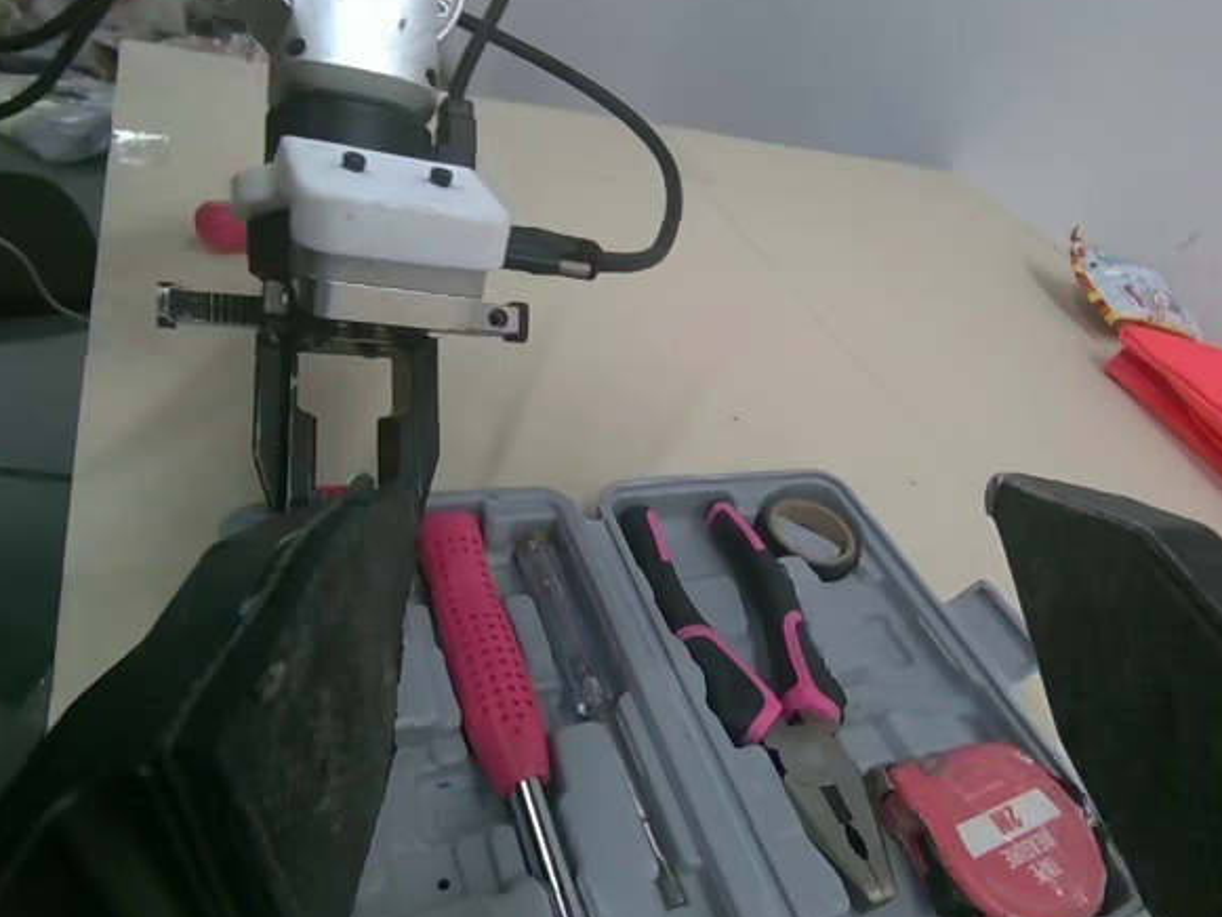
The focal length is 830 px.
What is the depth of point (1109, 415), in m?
0.551
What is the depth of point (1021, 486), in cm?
9.3
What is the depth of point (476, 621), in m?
0.250
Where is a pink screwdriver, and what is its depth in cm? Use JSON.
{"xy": [484, 657], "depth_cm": 24.2}
